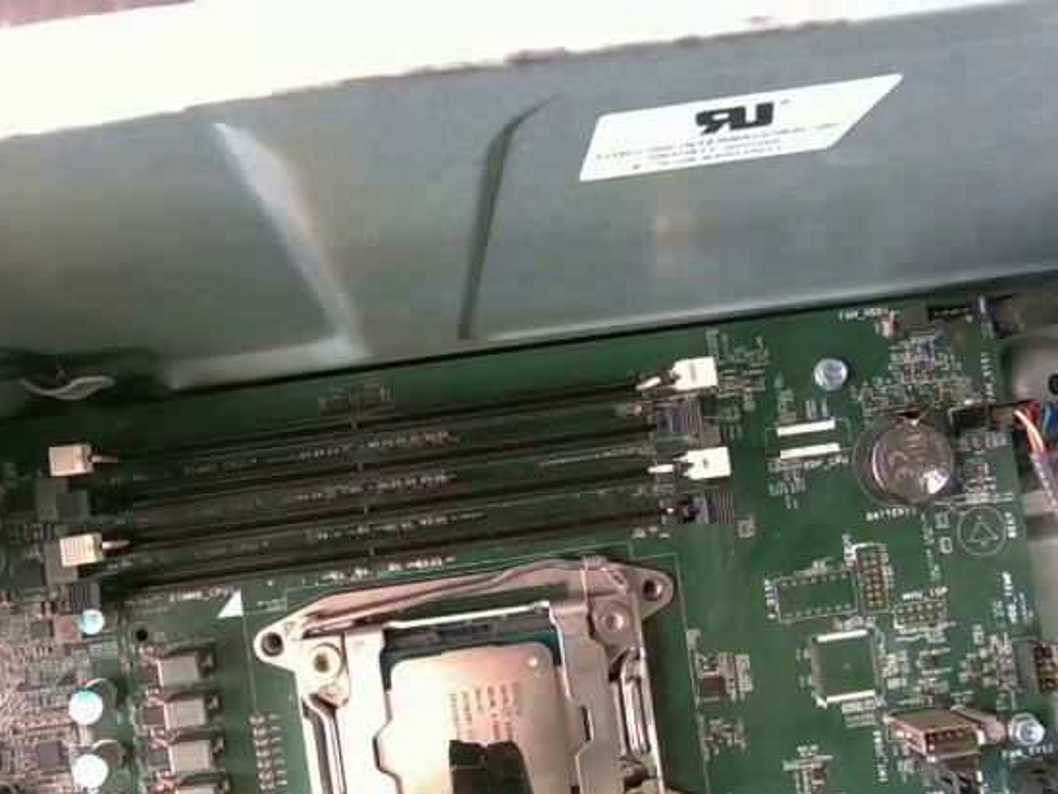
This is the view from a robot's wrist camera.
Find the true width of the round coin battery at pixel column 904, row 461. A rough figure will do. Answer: Approximately 2 centimetres.
